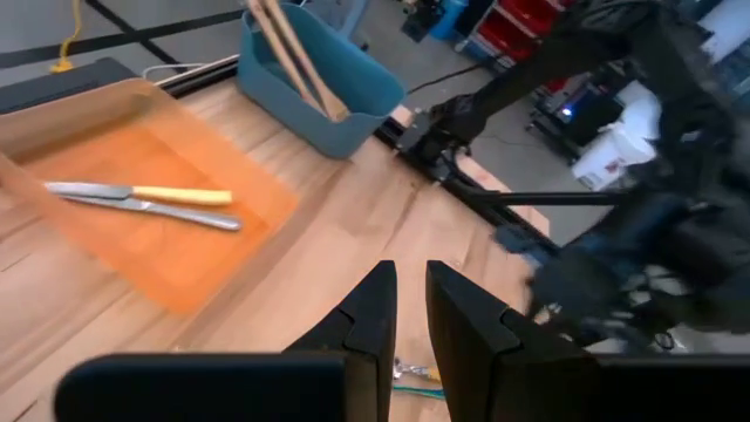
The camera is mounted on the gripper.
gripper pushed 47 centimeters where it points... still short of the knife at (202, 197)?
=> No.
Is the knife at (202, 197) to your left, gripper-wise?
=> Yes.
